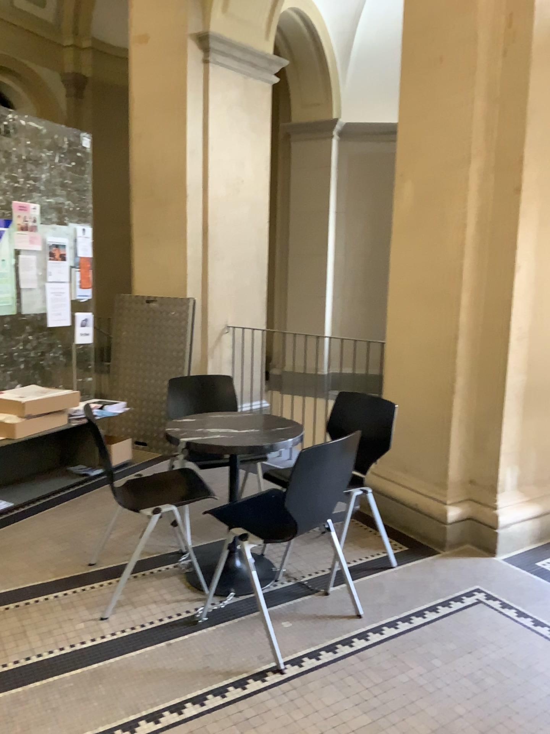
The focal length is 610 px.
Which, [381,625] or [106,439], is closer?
[381,625]

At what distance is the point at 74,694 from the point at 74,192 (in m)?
3.34

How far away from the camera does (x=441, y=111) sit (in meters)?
3.23

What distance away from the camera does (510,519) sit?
10.7 ft

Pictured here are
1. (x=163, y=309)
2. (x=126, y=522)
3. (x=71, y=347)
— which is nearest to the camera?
(x=126, y=522)

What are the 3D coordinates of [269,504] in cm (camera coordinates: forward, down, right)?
(253, 58, -3)

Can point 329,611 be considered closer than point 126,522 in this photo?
Yes

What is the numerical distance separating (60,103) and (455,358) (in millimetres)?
3213

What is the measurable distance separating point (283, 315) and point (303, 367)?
0.54m

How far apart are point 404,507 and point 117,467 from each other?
80.6 inches

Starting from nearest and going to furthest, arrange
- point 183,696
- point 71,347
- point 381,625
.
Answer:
point 183,696
point 381,625
point 71,347

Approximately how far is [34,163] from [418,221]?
248cm

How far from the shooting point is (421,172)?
3340 mm

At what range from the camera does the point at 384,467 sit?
143 inches

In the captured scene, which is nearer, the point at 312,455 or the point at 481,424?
the point at 312,455

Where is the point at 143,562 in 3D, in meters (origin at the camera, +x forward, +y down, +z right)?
(2.96, 0.95, -0.64)

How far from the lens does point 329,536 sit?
2.61 m

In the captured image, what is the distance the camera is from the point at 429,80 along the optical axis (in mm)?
3268

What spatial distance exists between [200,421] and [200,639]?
1043 mm

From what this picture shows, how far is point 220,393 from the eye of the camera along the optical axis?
3.66m

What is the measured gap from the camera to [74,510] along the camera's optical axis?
3637 millimetres

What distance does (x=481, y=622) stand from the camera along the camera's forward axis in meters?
2.55

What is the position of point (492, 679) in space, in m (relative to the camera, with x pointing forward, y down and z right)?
(2.19, 1.12, 0.77)
